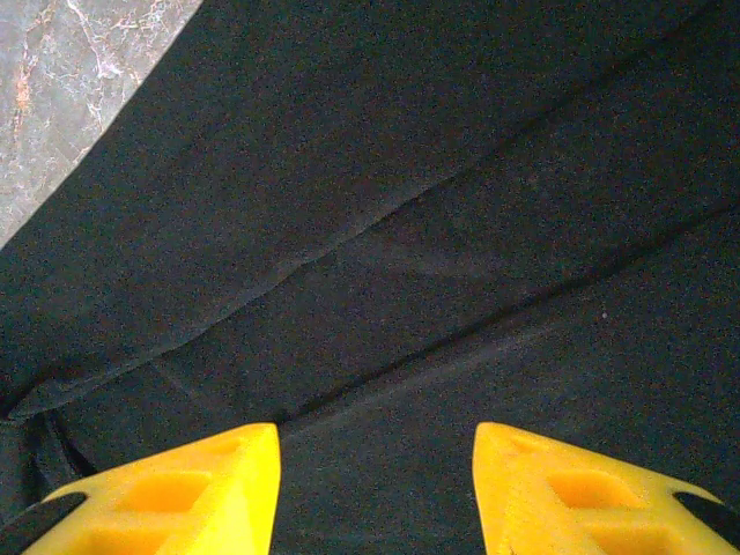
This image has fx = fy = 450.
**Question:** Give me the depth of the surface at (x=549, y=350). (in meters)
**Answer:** The surface at (x=549, y=350) sits about 0.147 m away.

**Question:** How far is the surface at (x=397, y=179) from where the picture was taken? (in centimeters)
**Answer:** 15.3 cm from the camera.

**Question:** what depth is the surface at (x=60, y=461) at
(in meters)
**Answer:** Close to 0.296 m.

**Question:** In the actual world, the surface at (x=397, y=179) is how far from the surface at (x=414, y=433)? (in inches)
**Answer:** Straight line: 3.9 in.

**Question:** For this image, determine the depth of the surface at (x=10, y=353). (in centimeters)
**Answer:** 28.1 cm.

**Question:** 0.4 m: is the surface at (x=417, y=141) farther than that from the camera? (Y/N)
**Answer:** N

